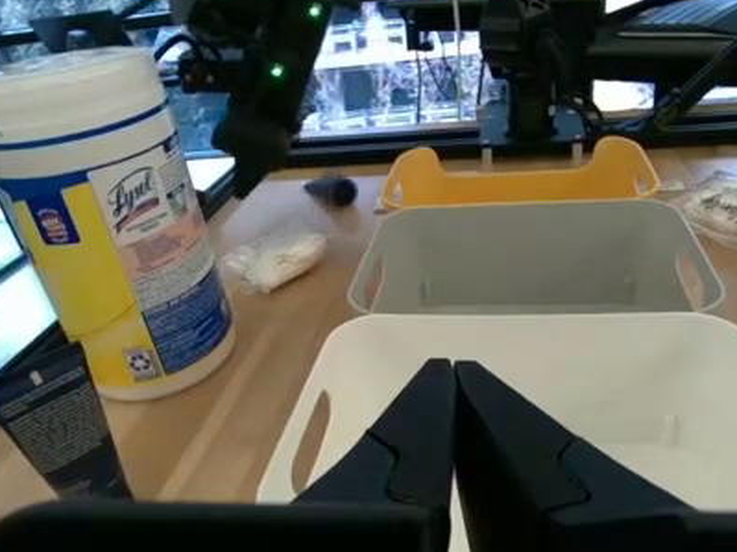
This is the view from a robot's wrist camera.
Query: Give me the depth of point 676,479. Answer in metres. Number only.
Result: 0.28
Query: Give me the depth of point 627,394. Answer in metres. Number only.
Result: 0.29
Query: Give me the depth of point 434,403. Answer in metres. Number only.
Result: 0.08
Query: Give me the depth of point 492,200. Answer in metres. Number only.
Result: 0.54
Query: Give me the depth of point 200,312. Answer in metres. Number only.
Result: 0.41
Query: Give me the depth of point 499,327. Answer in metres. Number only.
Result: 0.28
